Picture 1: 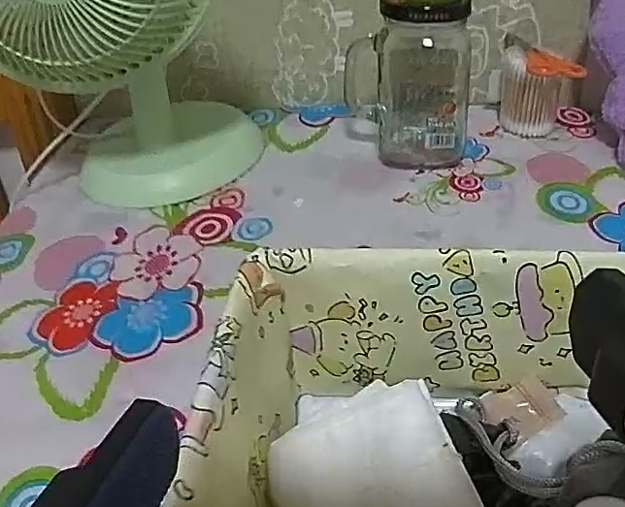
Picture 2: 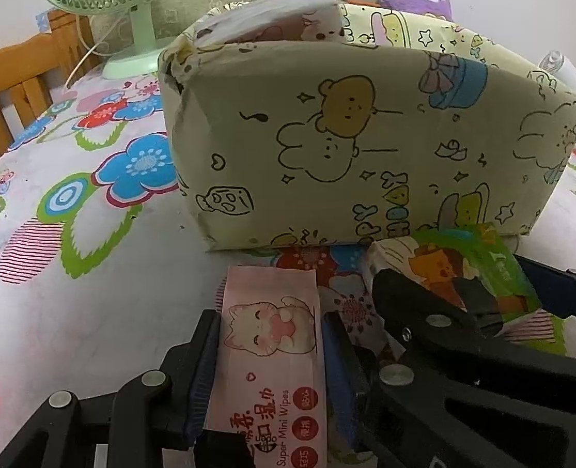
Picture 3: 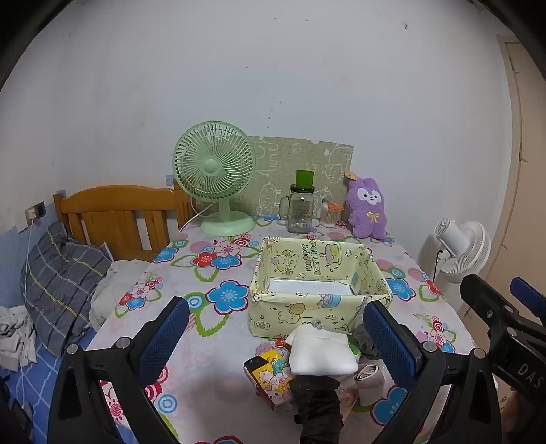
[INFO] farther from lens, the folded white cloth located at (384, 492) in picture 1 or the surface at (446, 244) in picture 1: surface at (446, 244) in picture 1
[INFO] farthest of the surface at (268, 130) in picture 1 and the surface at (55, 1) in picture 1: surface at (268, 130) in picture 1
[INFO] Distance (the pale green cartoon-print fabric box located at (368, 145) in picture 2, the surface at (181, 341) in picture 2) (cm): 10.8
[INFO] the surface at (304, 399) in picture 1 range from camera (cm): 29.4
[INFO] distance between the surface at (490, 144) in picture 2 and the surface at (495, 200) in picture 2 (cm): 3.9
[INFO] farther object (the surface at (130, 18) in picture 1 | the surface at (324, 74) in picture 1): surface at (324, 74) in picture 1
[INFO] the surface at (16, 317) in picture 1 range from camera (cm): 38.3
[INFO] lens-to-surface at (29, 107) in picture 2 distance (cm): 48.2
